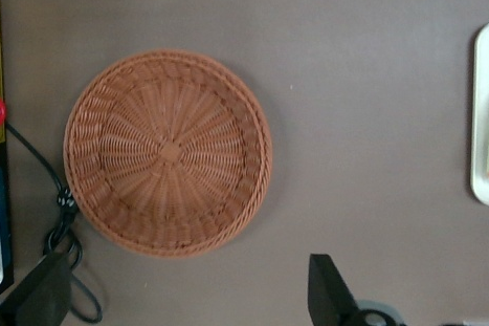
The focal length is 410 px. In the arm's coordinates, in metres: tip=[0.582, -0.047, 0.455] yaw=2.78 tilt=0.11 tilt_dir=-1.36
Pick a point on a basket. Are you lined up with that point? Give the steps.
Basket: pixel (167, 152)
Going straight down, the gripper lands at: (230, 144)
Gap right in the picture ≈ -0.095 m
Gap up in the picture ≈ -0.012 m
Picture right, in the arm's axes = (cos(yaw), sin(yaw)) = (cos(2.78), sin(2.78)) = (-0.935, 0.354)
Picture up, in the arm's axes = (-sin(yaw), cos(yaw)) = (-0.354, -0.935)
Move = gap right × picture right + gap up × picture up = -0.095 × (-0.935, 0.354) + (-0.012) × (-0.354, -0.935) = (0.093, -0.022) m
Goal = tip + move = (0.582, -0.047) + (0.093, -0.022) = (0.675, -0.069) m
Distance to move = √(0.093² + (-0.022)²) = 0.096 m
Lined up (within 0.02 m)? 0.096 ≥ 0.02, so no
